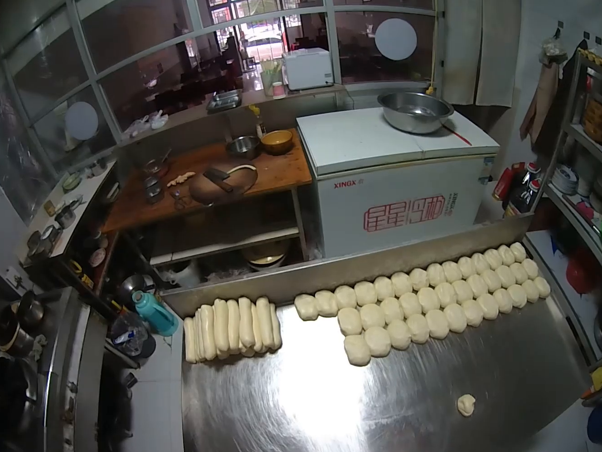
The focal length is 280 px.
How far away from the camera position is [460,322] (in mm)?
620

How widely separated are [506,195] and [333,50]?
1.753 metres

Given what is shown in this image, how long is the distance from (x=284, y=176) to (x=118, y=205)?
1.087 meters

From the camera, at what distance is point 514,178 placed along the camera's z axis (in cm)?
190.4

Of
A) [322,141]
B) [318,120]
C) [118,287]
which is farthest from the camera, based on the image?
[118,287]

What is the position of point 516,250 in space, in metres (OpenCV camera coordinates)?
(0.750, 0.067, 0.753)

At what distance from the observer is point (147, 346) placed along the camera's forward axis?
4.793 ft

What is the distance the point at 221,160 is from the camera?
141.8 cm

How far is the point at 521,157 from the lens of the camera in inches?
74.49

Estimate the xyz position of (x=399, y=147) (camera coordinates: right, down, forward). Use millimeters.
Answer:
(476, -391, 1265)

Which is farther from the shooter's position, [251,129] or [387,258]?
[251,129]

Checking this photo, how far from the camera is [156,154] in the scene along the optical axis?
1582mm

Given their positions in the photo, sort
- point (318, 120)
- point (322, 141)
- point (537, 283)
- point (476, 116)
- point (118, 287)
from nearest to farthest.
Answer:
point (537, 283), point (322, 141), point (318, 120), point (118, 287), point (476, 116)

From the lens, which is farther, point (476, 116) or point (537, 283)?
point (476, 116)

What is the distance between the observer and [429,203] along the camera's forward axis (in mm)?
1494

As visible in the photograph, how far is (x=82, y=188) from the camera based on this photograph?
143.0cm

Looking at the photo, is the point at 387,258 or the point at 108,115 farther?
the point at 108,115

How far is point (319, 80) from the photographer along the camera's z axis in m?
1.513

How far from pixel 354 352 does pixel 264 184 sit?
0.896 metres

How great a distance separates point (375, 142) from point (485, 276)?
824 millimetres

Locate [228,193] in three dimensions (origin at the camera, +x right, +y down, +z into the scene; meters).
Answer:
(-0.335, -0.154, 1.263)

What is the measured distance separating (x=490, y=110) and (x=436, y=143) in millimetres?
1264

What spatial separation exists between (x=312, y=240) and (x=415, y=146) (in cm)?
95.4
